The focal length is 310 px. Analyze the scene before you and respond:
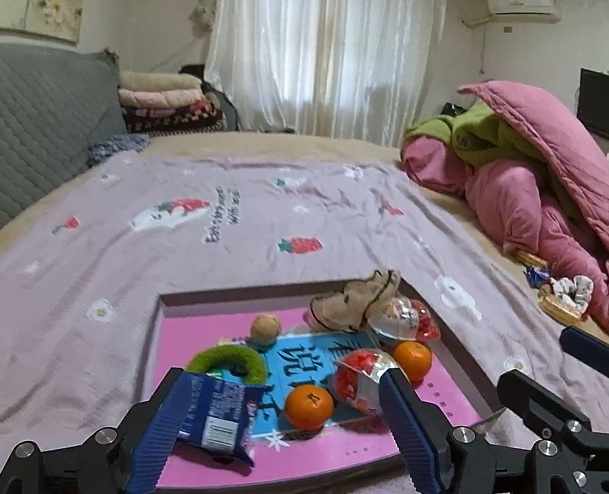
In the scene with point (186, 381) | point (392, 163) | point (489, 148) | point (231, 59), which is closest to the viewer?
point (186, 381)

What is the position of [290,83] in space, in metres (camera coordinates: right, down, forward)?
(-0.102, -1.468, 2.499)

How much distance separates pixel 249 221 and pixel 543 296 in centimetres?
56.2

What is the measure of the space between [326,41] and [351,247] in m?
2.605

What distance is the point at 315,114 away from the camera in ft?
8.742

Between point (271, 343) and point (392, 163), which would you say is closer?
point (271, 343)

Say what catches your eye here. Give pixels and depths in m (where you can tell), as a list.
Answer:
- shallow pink-lined box [470, 363]: 0.260 m
- green ring [229, 360]
- blue snack packet [218, 416]: 0.187 m
- beige cloth pouch [351, 300]: 0.298 m
- walnut [266, 328]: 0.291 m
- lilac strawberry-print sheet [203, 227]: 0.532 m

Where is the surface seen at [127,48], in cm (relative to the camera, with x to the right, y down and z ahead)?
(-141.3, -173.6, 190.2)

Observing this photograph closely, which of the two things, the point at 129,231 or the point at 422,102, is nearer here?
the point at 129,231

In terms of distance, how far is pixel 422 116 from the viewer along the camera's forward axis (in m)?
2.866

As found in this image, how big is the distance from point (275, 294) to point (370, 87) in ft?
9.379

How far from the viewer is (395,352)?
0.273 meters

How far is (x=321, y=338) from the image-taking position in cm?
32.1

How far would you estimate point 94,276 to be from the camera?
1.193 feet

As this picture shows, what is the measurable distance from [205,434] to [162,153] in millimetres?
1218

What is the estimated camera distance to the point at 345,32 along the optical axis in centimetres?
232.1

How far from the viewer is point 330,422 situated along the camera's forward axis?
223 mm

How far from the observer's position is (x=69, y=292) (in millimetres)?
325
